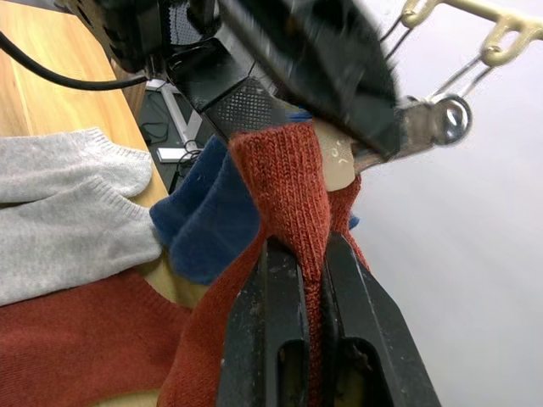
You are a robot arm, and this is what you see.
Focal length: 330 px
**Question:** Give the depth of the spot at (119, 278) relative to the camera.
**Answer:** Approximately 26 cm.

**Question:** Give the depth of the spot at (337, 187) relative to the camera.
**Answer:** Approximately 9 cm.

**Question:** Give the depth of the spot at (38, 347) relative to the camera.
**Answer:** Approximately 20 cm.

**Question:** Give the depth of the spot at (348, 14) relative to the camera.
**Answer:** Approximately 8 cm.

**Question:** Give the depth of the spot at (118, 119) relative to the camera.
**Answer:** Approximately 36 cm.

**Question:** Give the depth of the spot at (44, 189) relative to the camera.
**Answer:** Approximately 26 cm.

